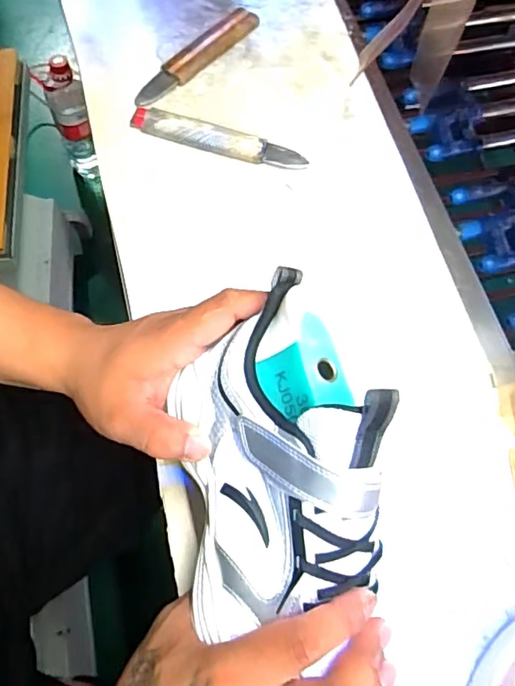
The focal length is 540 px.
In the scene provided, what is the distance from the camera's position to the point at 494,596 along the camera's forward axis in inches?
14.57

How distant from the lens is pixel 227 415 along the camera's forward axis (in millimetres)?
308

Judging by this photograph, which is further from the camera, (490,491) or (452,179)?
(452,179)

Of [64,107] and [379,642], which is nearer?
[379,642]

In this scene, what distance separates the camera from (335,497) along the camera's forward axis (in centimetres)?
26.5

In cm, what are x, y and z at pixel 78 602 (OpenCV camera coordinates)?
(-28.9, 41.9, 86.9)

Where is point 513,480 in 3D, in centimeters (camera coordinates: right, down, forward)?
(18.7, 10.1, 39.3)

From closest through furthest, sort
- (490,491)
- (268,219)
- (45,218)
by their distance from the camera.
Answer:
1. (490,491)
2. (268,219)
3. (45,218)

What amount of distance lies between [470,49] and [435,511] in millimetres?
553

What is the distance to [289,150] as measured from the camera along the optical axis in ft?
1.62

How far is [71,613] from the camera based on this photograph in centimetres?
85.9

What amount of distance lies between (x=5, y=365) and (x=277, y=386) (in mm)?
183

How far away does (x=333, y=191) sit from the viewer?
1.599 ft

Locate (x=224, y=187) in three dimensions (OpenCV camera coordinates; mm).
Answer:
(-30, -144, 497)

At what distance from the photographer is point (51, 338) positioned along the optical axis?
13.81 inches

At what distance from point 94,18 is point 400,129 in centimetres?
33.7

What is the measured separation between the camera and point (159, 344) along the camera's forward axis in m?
0.33

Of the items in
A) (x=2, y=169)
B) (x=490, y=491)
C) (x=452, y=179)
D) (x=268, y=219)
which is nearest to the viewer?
(x=490, y=491)

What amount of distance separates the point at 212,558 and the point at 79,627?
2.258 ft

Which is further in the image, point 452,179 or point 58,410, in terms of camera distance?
point 452,179

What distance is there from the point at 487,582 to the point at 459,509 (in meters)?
0.05

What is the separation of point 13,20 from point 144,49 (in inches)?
52.98

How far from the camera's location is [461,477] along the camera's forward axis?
1.330 feet
